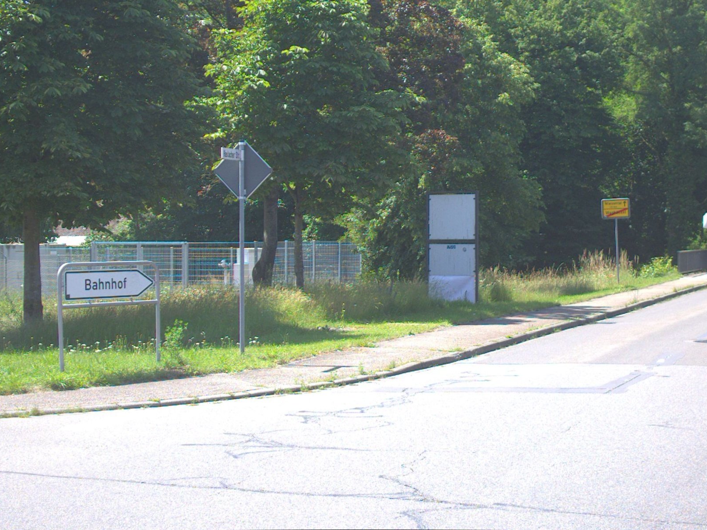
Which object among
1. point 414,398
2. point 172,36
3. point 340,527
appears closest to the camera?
point 340,527

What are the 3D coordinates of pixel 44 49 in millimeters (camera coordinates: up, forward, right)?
(3280, 23205, -4735)

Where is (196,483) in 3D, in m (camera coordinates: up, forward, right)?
(-1.42, 9.92, -1.02)

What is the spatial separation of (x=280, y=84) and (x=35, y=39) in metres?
6.55

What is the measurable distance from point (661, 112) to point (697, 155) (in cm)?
369

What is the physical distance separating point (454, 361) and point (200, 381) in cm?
445

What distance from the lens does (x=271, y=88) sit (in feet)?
93.3

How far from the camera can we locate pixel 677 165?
74639mm

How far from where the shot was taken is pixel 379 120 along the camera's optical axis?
28.9 metres

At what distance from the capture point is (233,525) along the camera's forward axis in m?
8.21

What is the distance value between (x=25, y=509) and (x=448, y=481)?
107 inches

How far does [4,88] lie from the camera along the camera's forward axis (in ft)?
76.3

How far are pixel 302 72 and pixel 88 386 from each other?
13789mm

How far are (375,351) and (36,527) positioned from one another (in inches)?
515

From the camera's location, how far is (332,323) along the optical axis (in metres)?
27.2

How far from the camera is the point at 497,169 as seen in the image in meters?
52.3

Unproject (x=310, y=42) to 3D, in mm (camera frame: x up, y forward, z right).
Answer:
(4406, 30182, -849)

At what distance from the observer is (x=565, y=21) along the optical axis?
228 ft

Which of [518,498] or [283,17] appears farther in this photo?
[283,17]

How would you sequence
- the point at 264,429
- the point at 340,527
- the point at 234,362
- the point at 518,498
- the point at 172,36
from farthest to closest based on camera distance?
the point at 172,36 → the point at 234,362 → the point at 264,429 → the point at 518,498 → the point at 340,527

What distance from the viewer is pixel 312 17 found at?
2939 centimetres

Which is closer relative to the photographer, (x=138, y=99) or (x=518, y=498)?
(x=518, y=498)

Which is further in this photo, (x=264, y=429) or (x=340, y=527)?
(x=264, y=429)
